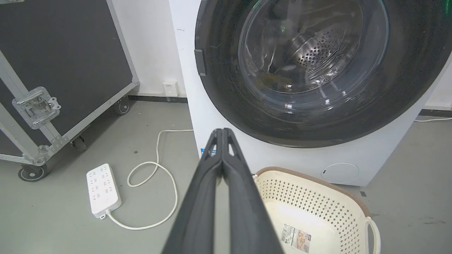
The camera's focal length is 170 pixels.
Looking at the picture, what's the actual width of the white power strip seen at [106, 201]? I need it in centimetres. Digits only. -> 10.6
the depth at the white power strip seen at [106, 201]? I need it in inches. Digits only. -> 24.4
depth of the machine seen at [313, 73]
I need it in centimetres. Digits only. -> 43.6
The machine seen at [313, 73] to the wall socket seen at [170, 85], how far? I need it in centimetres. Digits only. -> 93.4
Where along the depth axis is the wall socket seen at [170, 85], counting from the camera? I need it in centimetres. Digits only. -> 115.2
